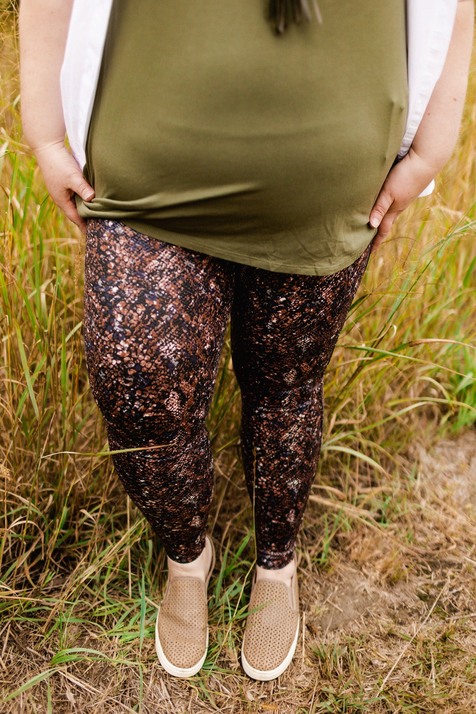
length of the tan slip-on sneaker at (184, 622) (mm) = 240
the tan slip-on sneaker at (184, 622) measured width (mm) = 85
